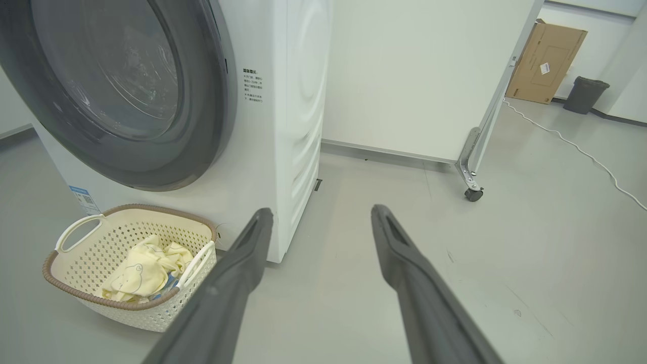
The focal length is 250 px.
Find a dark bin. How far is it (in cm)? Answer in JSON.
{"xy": [584, 93], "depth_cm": 231.4}
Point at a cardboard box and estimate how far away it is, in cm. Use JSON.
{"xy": [546, 60], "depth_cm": 230.0}
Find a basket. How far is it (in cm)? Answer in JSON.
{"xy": [127, 314], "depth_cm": 41.3}
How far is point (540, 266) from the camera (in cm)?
71.8
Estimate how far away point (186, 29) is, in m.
0.33
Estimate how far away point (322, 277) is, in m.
0.63
